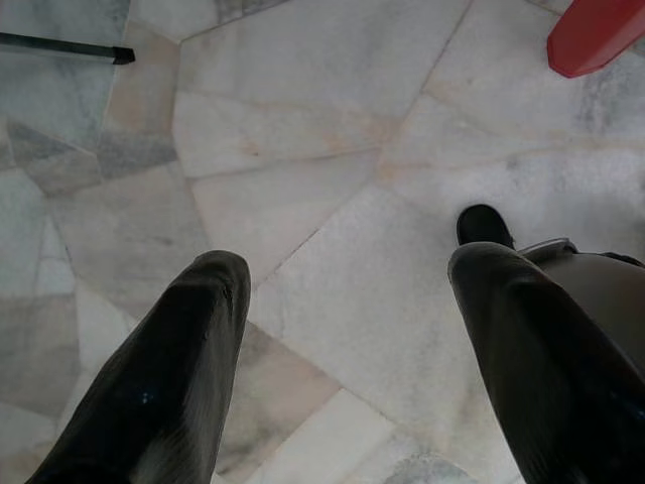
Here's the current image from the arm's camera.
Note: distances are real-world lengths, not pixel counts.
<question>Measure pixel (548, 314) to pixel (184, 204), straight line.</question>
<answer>Around 73.6 cm, point to point.</answer>
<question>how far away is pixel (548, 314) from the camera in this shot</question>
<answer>Around 6.6 cm.</answer>
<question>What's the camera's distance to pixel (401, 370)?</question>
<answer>Looks like 67.2 cm.</answer>
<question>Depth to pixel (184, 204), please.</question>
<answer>Roughly 73.7 cm from the viewpoint.</answer>
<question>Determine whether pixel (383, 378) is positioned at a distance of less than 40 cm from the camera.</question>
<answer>No</answer>
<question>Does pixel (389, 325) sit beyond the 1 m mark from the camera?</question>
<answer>No</answer>
